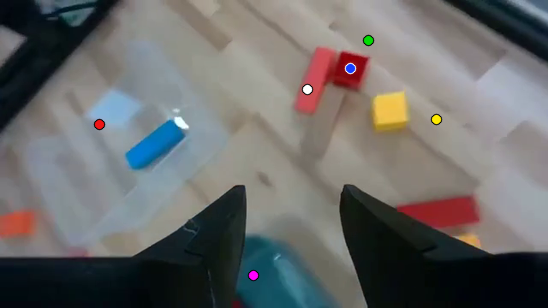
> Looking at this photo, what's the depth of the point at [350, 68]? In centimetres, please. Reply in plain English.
Depth: 29.7 centimetres.
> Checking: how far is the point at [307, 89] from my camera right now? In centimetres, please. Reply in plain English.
That's 30.9 centimetres.
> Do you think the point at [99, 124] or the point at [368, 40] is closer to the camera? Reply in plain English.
That's the point at [368, 40].
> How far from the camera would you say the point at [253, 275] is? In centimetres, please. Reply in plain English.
About 29.9 centimetres.
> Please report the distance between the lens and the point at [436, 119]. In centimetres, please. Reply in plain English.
I'd say 28.3 centimetres.
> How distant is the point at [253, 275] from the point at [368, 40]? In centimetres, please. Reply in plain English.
Approximately 29.1 centimetres.
